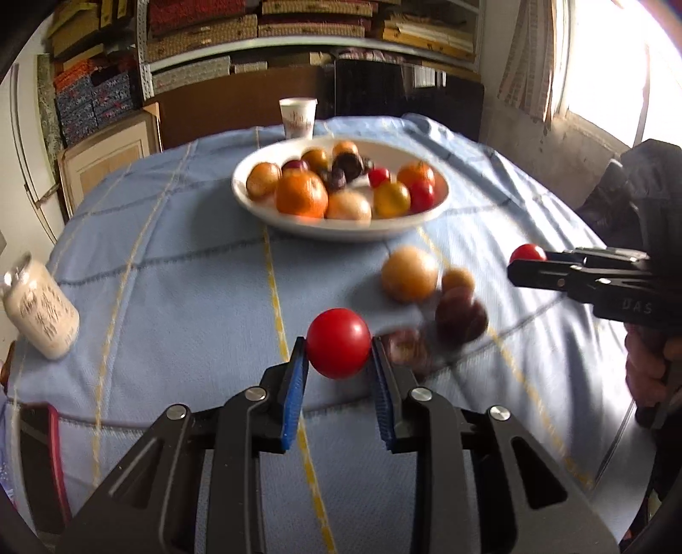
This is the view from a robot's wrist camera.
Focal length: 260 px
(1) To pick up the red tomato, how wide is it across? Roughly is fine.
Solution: 28 mm
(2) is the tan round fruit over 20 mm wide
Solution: Yes
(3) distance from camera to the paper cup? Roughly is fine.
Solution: 415 mm
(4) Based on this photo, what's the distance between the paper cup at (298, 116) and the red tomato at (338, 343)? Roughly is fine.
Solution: 458 mm
